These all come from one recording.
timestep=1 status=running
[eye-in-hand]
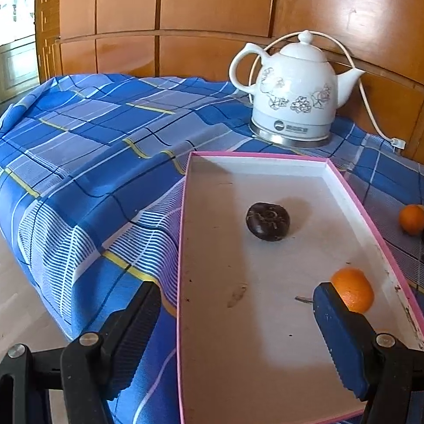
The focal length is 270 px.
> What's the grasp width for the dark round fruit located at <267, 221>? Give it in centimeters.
4.3 cm
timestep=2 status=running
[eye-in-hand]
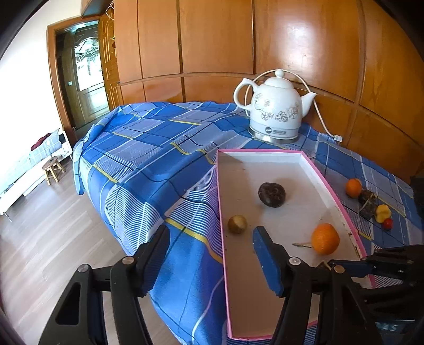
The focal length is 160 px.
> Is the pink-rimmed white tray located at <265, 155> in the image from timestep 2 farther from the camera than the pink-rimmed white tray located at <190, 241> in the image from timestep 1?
Yes
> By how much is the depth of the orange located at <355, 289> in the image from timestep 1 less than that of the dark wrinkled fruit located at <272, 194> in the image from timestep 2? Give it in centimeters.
4.0 cm
